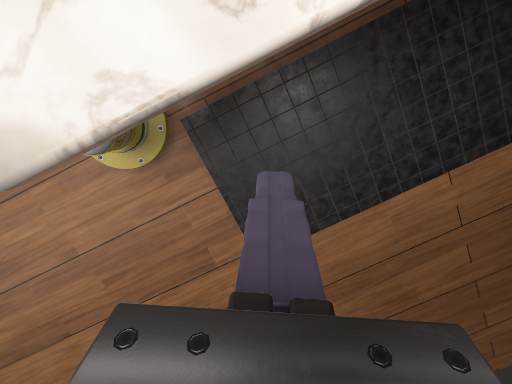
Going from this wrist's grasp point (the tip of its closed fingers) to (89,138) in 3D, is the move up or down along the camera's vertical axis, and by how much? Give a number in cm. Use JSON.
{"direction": "up", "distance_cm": 6.0}

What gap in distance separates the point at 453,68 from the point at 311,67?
0.69m

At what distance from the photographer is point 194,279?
1.50 metres

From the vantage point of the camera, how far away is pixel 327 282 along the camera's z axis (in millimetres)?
1566

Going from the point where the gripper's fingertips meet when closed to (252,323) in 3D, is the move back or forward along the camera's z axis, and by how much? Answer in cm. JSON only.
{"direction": "back", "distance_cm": 11.0}

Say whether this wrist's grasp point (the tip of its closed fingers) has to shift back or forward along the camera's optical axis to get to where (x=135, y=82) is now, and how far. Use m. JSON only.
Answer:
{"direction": "forward", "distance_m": 0.136}

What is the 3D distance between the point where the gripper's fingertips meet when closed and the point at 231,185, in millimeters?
1176

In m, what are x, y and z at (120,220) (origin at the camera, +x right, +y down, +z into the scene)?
(-0.718, 0.151, 1.372)

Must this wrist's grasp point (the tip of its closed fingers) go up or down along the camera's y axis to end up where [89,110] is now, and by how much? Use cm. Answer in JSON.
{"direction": "up", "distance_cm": 9.2}

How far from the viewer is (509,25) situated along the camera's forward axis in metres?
1.20

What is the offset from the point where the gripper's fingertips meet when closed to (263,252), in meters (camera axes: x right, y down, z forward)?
(-0.009, 0.028, -0.074)

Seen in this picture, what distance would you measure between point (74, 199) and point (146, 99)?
129.9cm

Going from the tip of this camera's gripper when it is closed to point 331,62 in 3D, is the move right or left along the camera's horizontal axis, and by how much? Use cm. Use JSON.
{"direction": "right", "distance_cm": 33.6}

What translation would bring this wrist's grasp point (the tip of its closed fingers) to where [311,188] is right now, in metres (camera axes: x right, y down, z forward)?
(0.281, -0.013, 1.199)

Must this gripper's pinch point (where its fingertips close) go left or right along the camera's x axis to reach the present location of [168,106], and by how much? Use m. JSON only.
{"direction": "left", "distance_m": 0.122}

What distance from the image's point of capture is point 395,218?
4.820 feet

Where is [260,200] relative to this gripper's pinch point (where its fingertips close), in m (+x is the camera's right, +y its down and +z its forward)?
(-0.010, 0.010, -0.040)

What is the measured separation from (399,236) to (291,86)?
1.05 metres

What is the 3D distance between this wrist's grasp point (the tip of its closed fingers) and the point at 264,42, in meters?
0.21

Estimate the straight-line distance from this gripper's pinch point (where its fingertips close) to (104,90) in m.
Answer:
0.26
